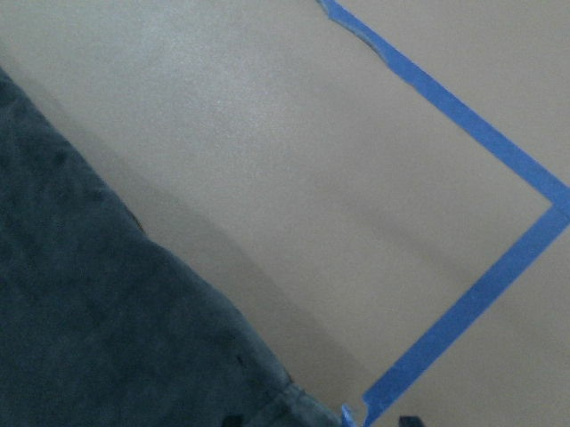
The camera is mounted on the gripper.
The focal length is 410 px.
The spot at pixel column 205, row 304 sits 17 cm from the camera.
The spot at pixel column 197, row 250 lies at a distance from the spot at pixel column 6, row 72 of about 16 cm.
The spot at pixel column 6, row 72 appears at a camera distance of 23 cm.
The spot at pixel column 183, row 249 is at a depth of 19 cm.
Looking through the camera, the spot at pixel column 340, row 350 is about 17 cm away.
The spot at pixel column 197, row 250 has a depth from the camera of 19 cm.
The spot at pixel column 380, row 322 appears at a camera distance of 17 cm.
